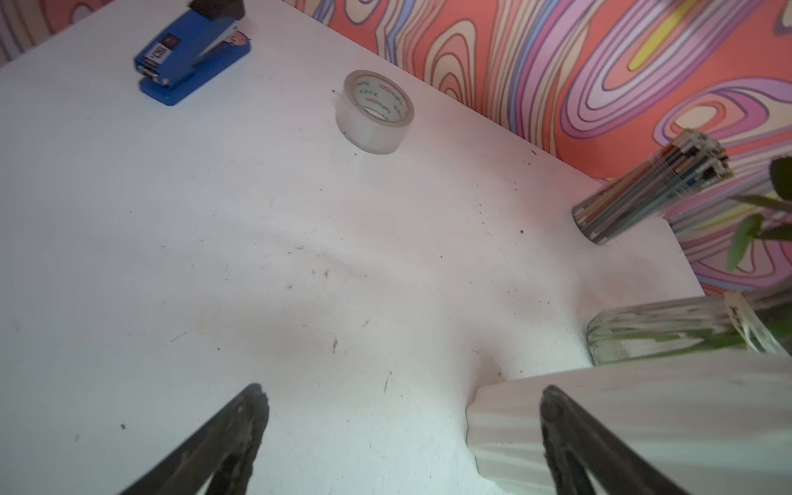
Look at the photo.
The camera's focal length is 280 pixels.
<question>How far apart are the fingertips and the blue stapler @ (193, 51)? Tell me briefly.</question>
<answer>That's about 362 millimeters.</answer>
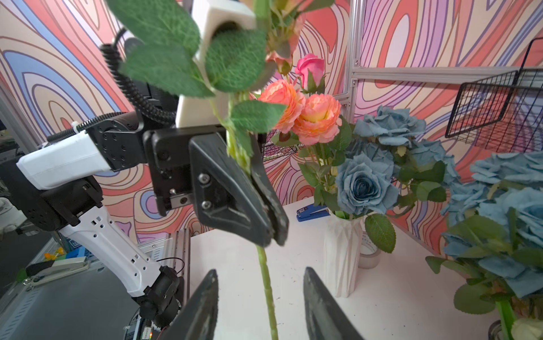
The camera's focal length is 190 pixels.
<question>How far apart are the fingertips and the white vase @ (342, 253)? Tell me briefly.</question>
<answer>That's about 404 millimeters.</answer>
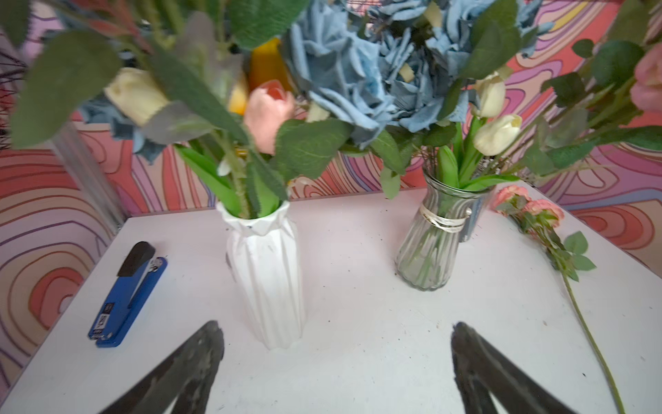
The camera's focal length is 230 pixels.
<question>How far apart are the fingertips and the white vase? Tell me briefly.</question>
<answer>That's about 161 millimeters.</answer>
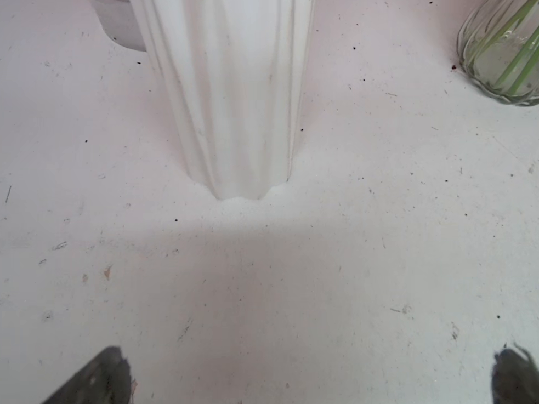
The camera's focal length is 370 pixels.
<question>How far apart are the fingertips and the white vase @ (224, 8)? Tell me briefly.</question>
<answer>That's about 108 millimeters.</answer>
